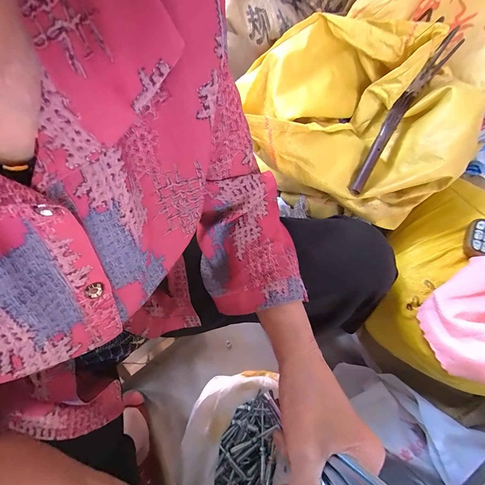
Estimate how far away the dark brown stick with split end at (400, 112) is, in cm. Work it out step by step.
Opposite edges: (458, 26), (348, 189)
Physical span ≈ 29.2 cm
Apparent span = √((458 - 348)² + (189 - 26)²) = 197 px
Focal length ≈ 250 px
Depth = focal length · physical span / apparent span = 250 · 29.2 / 197 = 37.1 cm
